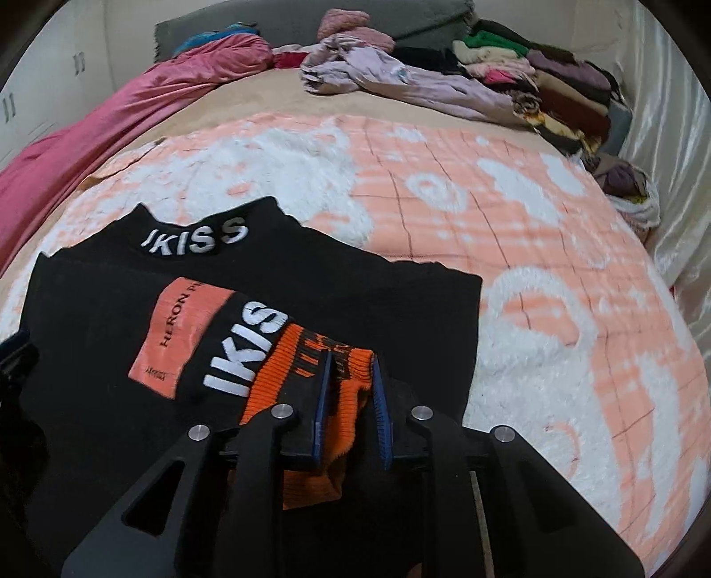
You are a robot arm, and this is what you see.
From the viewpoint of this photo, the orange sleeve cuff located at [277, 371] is 109 millimeters away.
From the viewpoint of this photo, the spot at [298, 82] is 668 millimeters away.
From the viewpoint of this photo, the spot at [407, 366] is 120 millimeters away.
